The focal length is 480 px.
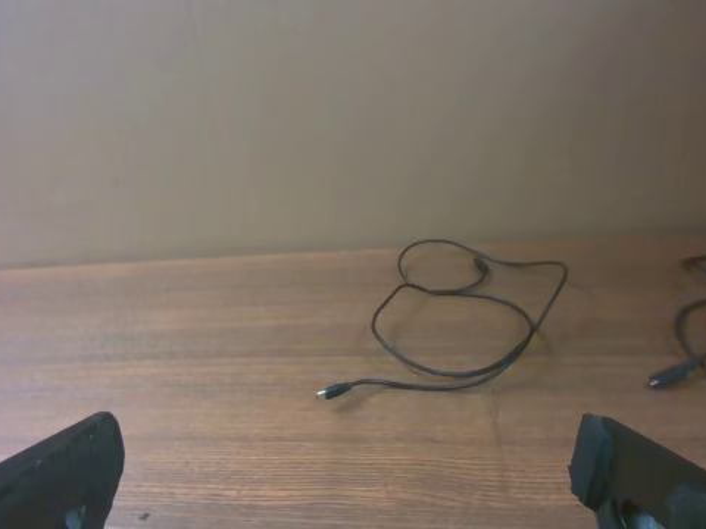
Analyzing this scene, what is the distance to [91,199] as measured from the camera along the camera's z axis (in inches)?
25.25

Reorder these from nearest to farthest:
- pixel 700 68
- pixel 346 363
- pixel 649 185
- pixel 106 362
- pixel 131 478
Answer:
pixel 131 478 → pixel 346 363 → pixel 106 362 → pixel 700 68 → pixel 649 185

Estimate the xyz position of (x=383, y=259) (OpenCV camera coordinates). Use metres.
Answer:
(0.038, -0.006, 0.599)

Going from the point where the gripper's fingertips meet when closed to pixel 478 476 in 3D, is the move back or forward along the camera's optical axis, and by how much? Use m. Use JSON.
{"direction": "forward", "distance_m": 0.206}

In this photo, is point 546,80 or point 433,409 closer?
point 433,409

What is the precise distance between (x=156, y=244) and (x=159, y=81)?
8.62 inches

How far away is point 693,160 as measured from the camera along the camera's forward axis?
1.840ft

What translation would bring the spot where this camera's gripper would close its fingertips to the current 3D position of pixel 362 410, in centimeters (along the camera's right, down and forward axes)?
(0.7, 7.7, 26.8)

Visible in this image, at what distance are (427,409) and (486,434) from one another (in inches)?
1.85

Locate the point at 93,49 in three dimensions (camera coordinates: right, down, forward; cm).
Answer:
(-30.4, -25.3, 55.6)

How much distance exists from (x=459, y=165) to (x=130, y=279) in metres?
0.44

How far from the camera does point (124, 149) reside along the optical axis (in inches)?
23.89

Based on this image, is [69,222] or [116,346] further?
[69,222]

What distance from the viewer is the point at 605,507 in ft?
0.28

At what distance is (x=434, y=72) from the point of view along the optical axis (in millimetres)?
540

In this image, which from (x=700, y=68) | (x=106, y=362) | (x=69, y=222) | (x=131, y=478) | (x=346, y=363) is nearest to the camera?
(x=131, y=478)

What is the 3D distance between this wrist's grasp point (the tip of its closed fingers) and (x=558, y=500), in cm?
24.4

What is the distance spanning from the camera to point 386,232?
632 millimetres

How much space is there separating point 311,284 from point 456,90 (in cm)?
28.0

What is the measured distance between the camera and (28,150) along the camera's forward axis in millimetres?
617

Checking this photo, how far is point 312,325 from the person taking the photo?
47.7cm

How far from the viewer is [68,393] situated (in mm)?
416

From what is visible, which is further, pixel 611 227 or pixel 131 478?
pixel 611 227

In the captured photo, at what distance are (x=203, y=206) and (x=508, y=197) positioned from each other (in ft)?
1.30

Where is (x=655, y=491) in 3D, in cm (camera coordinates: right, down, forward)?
(4.7, 3.5, 7.3)

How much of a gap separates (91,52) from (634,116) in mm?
638

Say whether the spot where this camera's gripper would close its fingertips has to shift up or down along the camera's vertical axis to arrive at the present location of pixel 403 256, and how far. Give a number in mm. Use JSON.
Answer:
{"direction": "up", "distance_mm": 45}
